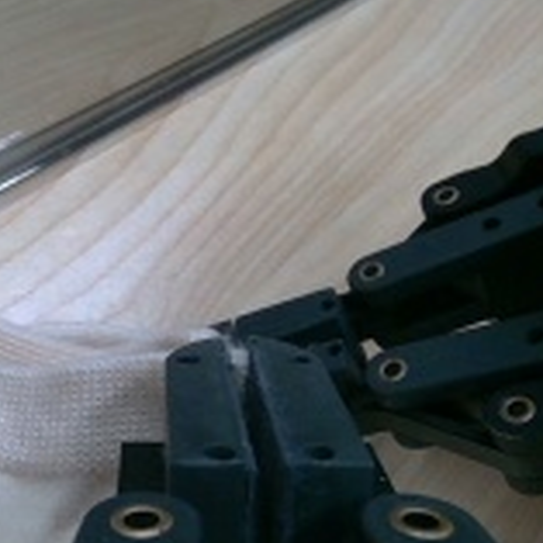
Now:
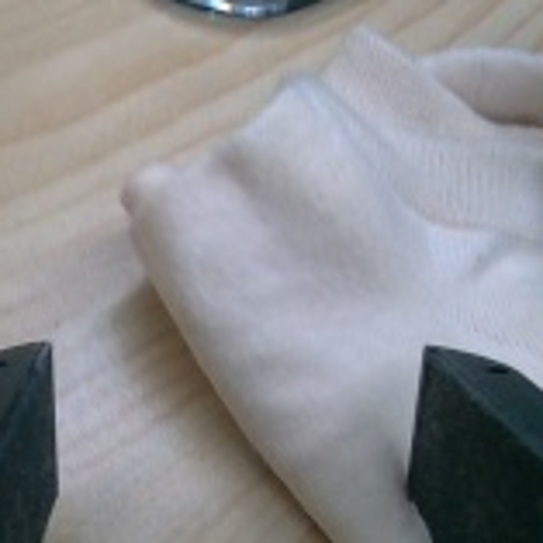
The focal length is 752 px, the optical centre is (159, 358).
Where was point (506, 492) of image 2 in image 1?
on the gripper
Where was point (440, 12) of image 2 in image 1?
[92, 205]
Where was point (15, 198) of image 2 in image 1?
out of view
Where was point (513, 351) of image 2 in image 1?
out of view
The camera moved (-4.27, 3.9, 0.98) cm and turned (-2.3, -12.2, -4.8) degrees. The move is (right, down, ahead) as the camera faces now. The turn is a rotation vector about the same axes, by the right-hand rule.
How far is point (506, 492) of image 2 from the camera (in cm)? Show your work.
In image 1: it moves with the camera, so can't triangulate
Depth by eye ≈ 7.3 cm
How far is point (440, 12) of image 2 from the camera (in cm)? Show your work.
In image 1: (92, 205)
Lens distortion: small
Without the rotation = (92, 205) rotated by (2.3, 12.2, 4.8) degrees = (267, 174)
Parallax in x = 267 - 440 = -173 px
Pixels from centre = 267 - 159 = 108 px
Depth = (focal length · move right - pixels from centre · move ahead) / parallax = (752 · (-4.27) - 108 · 0.98) / (-173) = (-3211.04 - 105.84) / (-173) = -3316.88 / (-173) = 19.2 cm
